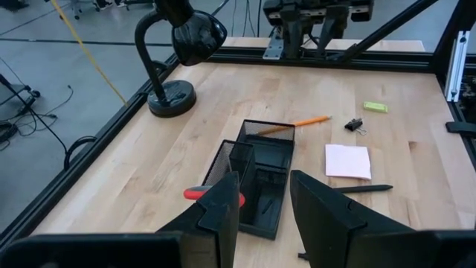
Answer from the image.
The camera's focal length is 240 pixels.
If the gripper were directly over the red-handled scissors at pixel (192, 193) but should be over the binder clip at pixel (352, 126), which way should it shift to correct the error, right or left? right
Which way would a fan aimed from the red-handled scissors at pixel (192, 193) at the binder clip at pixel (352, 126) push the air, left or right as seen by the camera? right
